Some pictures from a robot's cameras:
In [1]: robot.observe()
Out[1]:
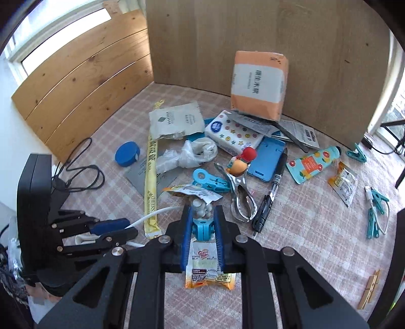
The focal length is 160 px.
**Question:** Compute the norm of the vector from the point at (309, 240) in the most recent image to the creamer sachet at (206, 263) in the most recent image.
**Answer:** 13.4 centimetres

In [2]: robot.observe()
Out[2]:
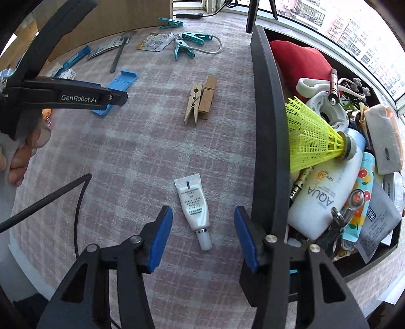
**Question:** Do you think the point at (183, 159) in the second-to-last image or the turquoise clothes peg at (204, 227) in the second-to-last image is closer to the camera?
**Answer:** the turquoise clothes peg at (204, 227) in the second-to-last image

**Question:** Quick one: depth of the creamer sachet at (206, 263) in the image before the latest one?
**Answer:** 15.9 centimetres

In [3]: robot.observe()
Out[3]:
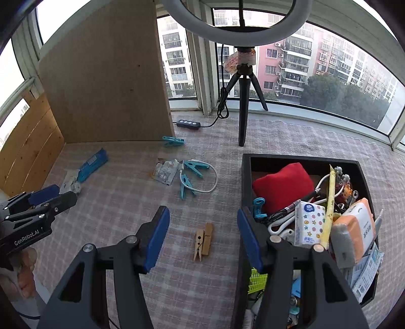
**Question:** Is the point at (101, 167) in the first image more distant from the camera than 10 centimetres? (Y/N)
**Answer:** Y

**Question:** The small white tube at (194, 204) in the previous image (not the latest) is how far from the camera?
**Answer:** 13.4 centimetres

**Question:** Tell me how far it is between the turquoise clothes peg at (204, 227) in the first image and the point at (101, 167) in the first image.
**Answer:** 25.3 centimetres

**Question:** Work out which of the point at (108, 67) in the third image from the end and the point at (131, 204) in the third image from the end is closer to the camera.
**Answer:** the point at (131, 204) in the third image from the end

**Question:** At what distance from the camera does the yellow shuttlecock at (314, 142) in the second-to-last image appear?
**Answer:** 8.7 centimetres

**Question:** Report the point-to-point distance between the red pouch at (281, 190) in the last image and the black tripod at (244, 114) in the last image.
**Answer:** 17.9 centimetres

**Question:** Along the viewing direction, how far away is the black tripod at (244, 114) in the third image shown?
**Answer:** 31.8 centimetres

